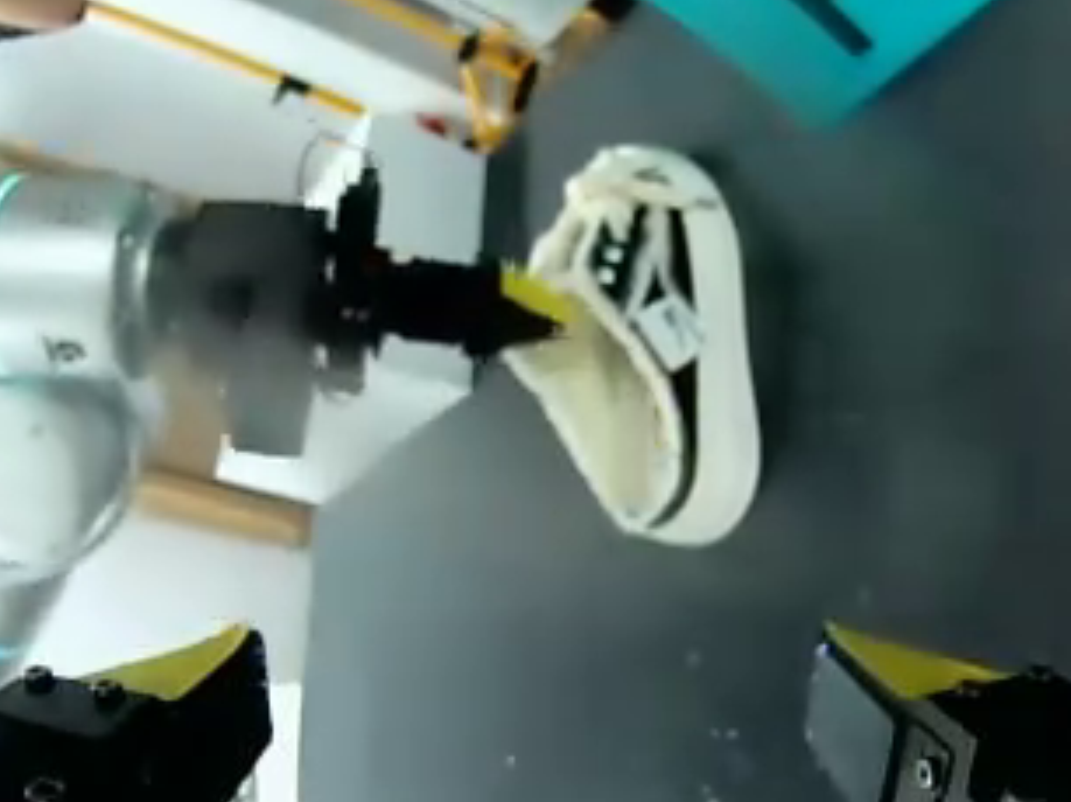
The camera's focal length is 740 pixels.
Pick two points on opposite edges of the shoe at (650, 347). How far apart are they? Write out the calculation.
Real size ≈ 12.5 cm
Edges: (509, 361), (742, 338)
Apparent size = √((742 − 509)² + (361 − 338)²) = 234 px
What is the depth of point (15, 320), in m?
0.268
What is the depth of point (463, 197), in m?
0.745
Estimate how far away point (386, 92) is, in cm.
232.0
